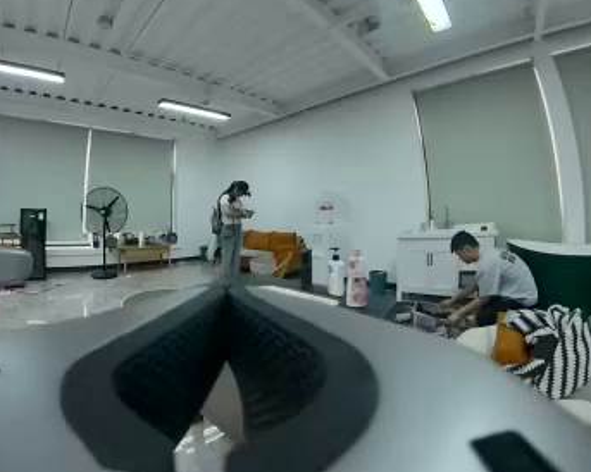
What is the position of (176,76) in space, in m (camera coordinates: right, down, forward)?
(-1.390, -1.885, 2.468)

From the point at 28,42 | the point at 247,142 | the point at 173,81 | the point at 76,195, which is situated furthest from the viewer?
the point at 247,142

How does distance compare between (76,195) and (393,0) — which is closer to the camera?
(393,0)

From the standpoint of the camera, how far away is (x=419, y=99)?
9.732 ft

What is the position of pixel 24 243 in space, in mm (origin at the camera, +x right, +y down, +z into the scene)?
(-3526, 378, 2379)

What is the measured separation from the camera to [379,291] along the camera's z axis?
3229 millimetres

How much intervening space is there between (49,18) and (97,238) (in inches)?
134.49

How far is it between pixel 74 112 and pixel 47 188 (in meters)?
1.370

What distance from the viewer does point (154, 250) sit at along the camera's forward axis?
404.1 centimetres

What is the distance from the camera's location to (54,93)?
2.384 metres

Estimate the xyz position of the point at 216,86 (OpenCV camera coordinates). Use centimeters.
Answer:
(-101.6, -198.1, 295.3)

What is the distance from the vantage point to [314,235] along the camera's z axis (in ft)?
11.898

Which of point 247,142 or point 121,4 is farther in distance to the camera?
point 247,142

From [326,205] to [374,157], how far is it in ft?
2.993

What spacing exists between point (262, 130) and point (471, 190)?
11.207ft

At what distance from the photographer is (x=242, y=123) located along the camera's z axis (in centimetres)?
456.1

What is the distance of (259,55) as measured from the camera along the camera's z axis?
2421 mm

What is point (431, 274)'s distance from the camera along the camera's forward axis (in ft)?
8.910

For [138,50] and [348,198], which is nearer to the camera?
[138,50]

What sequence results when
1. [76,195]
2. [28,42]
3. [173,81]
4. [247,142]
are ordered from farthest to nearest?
[247,142] > [76,195] > [173,81] > [28,42]

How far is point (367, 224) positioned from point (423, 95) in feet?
5.944

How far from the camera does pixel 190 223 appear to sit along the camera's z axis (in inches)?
192.80

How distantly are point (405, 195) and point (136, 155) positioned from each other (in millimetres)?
4422
